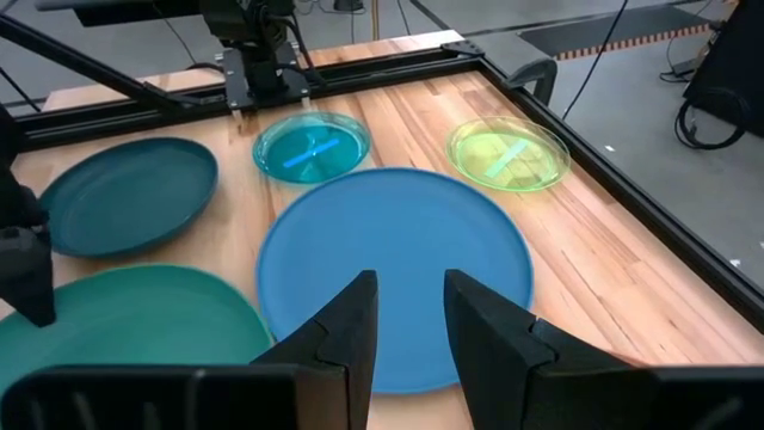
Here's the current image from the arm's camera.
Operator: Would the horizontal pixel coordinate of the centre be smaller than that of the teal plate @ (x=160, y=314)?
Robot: no
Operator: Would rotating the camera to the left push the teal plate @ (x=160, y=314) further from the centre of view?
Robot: no
